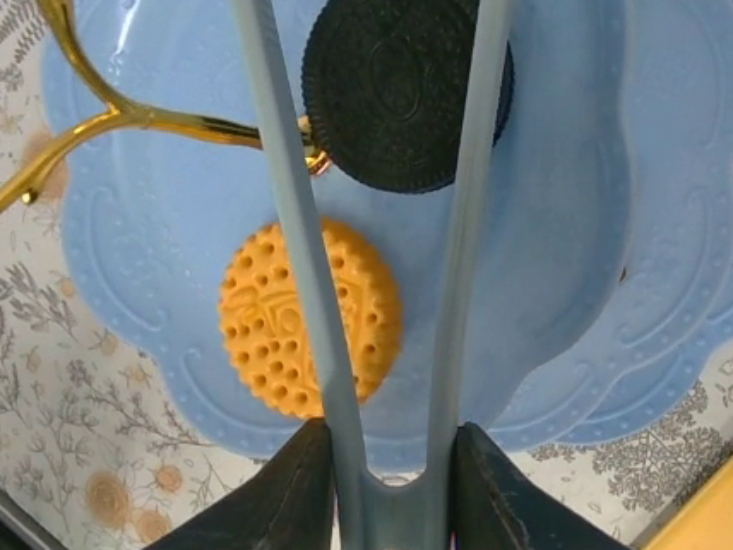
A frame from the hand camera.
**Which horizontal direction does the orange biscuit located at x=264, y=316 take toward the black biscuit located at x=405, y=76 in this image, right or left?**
Right

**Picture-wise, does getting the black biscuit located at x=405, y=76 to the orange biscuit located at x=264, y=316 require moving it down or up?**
Down

